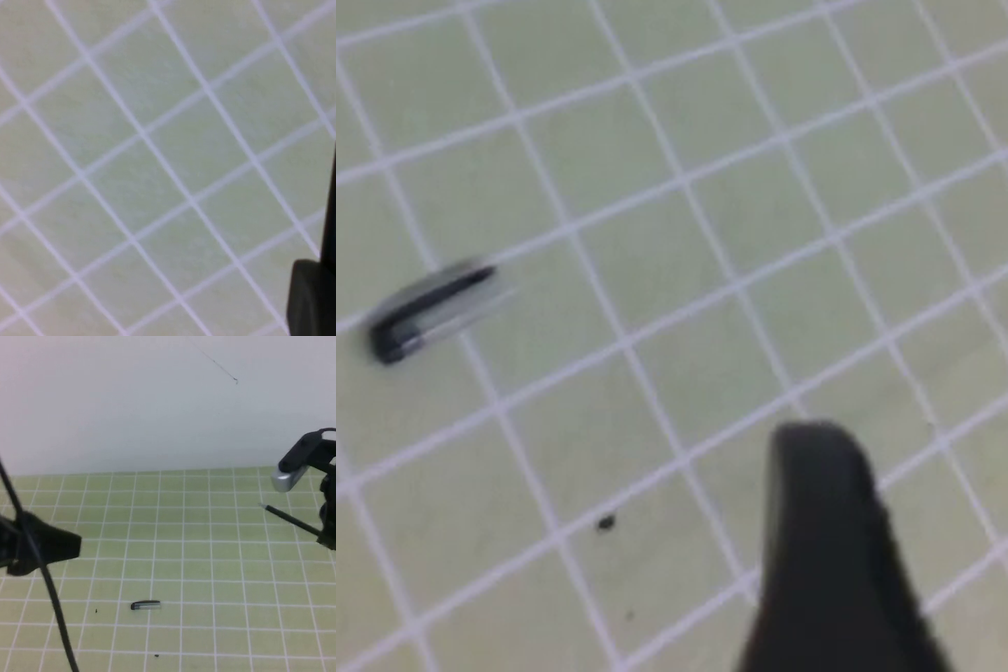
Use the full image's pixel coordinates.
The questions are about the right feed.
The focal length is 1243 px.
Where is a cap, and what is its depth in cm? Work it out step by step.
Pixel: (431, 313)
Edge pixels: (421, 280), (448, 333)
Size in pixels = sqrt((448 - 421)**2 + (333 - 280)**2) = 59 px
Actual size ~ 1.8 cm
Depth = focal length * actual size / size in pixels = 1243 * 1.8 / 59 = 37.9 cm
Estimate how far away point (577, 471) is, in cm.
37.1
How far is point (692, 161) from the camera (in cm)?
43.0
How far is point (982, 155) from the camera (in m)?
0.491
